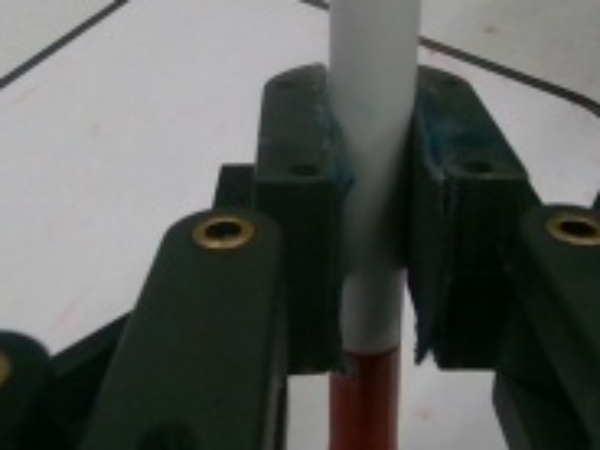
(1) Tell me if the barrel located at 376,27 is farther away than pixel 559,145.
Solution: No.
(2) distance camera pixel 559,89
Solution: 7.7 inches.
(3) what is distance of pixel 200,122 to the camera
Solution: 7.5 inches.
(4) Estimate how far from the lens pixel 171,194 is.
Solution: 6.9 inches.
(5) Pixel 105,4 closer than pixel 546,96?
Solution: No.
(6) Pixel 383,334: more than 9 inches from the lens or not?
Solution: No.
